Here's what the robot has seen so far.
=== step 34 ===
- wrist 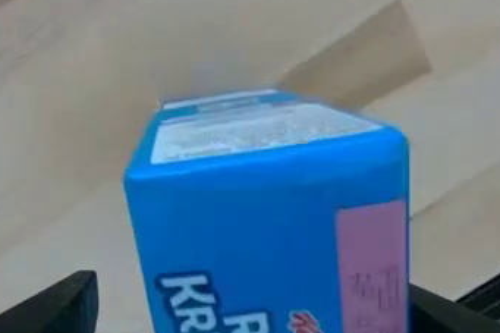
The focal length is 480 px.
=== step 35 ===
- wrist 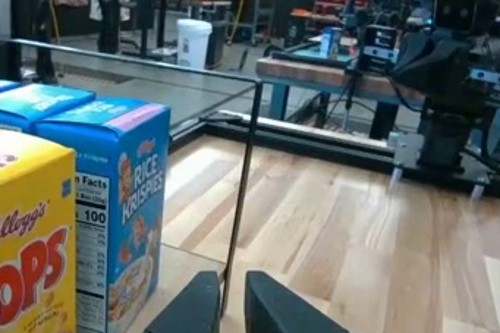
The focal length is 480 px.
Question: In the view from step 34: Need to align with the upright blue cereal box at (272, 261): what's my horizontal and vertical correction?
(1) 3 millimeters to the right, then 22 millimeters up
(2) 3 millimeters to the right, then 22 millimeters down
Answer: 1

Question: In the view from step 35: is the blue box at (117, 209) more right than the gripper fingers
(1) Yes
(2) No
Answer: 2

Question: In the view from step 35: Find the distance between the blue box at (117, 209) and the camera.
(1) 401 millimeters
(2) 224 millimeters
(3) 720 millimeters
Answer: 2

